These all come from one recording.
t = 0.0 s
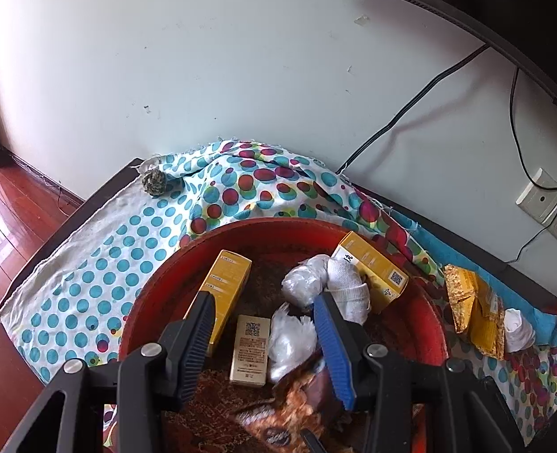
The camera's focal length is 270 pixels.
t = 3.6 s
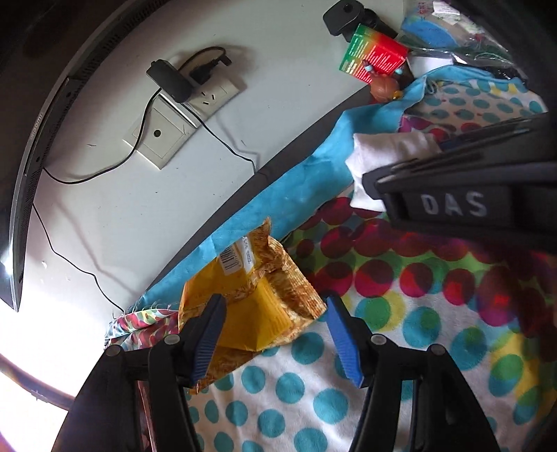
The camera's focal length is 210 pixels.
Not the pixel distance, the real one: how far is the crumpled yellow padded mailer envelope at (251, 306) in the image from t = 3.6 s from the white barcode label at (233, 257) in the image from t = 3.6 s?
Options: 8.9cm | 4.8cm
4.8cm
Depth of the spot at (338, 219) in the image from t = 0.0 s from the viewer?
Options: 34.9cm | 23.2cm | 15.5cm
34.9cm
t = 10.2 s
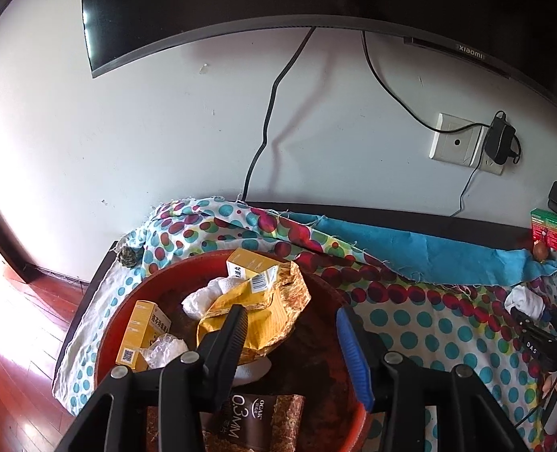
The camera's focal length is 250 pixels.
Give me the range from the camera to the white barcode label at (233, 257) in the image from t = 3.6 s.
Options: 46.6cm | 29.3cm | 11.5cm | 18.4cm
18.4cm
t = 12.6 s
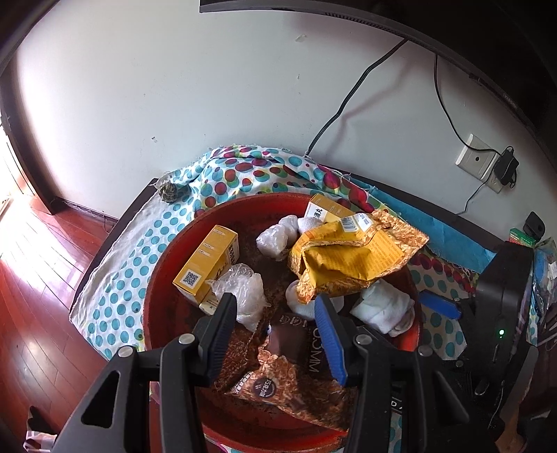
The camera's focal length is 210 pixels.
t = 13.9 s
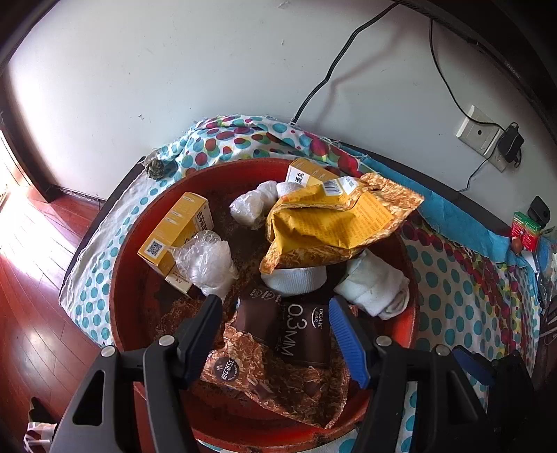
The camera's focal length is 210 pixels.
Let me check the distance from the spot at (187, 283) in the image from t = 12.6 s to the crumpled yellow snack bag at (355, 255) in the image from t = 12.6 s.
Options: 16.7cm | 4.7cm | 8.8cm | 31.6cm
16.7cm
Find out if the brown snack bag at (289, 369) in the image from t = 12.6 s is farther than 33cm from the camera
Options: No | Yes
No
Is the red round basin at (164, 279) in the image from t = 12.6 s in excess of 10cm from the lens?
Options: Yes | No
Yes
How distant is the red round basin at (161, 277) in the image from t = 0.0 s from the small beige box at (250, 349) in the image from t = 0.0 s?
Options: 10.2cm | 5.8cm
10.2cm
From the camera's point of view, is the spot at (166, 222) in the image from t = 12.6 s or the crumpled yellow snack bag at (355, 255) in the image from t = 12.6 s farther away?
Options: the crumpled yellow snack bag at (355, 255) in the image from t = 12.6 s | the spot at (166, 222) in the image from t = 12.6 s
the spot at (166, 222) in the image from t = 12.6 s
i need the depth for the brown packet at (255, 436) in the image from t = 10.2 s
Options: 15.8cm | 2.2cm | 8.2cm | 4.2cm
15.8cm
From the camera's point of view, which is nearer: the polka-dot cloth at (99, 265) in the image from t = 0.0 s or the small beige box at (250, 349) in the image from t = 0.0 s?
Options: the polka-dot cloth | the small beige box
the small beige box
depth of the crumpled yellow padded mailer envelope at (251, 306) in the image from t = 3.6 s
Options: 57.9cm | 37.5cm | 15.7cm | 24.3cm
15.7cm
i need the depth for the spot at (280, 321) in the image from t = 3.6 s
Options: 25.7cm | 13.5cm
13.5cm
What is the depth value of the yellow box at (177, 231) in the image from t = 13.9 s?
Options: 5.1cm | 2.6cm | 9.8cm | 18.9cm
18.9cm
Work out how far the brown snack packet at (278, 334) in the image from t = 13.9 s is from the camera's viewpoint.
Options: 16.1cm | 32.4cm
16.1cm
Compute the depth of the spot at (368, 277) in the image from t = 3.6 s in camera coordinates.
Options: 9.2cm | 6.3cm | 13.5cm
13.5cm
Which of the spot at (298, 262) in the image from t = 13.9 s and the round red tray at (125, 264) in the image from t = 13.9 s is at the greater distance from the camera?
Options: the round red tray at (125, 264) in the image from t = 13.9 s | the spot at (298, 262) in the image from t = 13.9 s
the round red tray at (125, 264) in the image from t = 13.9 s
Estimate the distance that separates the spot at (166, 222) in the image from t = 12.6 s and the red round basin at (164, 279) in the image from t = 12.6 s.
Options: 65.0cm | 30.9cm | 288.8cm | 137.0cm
30.9cm
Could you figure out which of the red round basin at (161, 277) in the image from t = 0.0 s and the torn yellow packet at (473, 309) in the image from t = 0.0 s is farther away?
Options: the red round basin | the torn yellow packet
the torn yellow packet
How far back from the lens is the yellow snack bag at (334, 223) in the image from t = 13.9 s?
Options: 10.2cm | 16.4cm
16.4cm
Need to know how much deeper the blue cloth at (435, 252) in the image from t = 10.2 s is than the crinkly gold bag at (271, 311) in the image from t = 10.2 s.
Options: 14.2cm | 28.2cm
14.2cm
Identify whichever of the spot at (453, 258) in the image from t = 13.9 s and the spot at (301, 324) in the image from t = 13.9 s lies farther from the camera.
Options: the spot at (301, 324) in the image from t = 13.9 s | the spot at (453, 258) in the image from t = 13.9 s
the spot at (453, 258) in the image from t = 13.9 s
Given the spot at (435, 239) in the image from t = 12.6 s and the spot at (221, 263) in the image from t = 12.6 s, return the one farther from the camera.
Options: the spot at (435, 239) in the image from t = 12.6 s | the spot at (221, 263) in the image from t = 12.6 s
the spot at (435, 239) in the image from t = 12.6 s
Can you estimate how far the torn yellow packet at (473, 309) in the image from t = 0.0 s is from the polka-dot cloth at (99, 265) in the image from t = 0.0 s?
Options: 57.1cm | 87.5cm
57.1cm
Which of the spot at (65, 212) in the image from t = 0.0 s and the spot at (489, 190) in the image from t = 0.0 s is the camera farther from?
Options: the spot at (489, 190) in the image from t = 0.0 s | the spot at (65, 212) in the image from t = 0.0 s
the spot at (65, 212) in the image from t = 0.0 s
